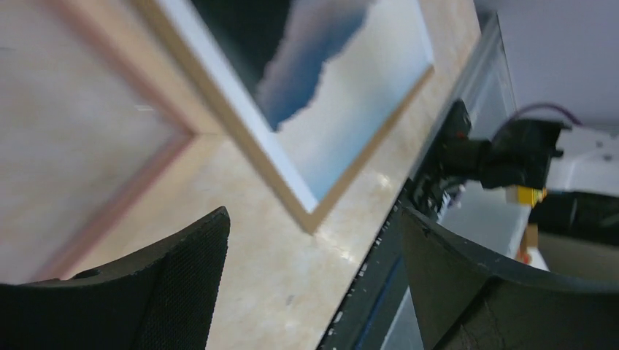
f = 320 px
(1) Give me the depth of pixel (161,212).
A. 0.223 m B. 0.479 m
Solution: A
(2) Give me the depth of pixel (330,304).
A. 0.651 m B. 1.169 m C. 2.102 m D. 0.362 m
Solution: D
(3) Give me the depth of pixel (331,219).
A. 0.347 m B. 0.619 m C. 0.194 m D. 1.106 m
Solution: A
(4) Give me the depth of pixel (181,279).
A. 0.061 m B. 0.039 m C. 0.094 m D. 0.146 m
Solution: C
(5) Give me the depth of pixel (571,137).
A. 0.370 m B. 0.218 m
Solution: A
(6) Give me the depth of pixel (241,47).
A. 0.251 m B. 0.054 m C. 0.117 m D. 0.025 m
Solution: A
